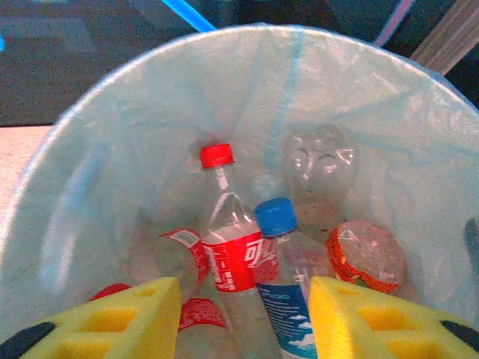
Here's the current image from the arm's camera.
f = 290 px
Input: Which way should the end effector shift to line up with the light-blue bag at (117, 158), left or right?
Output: left
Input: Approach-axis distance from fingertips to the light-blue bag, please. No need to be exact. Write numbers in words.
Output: eleven centimetres
